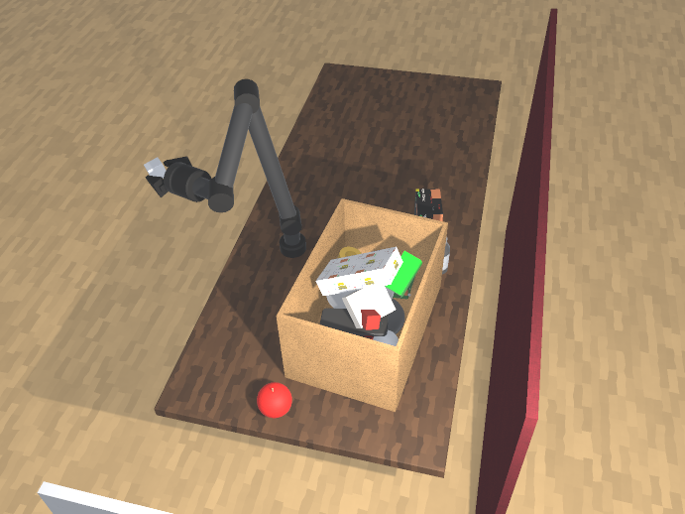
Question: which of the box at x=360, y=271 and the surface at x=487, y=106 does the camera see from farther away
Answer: the surface at x=487, y=106

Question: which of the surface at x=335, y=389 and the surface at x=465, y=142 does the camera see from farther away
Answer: the surface at x=465, y=142

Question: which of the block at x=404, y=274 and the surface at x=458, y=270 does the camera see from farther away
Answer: the surface at x=458, y=270

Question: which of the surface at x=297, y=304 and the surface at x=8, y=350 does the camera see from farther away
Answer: the surface at x=8, y=350

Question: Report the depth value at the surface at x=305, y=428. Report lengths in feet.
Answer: ~4.8 feet

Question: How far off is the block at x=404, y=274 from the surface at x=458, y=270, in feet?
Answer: ~1.0 feet

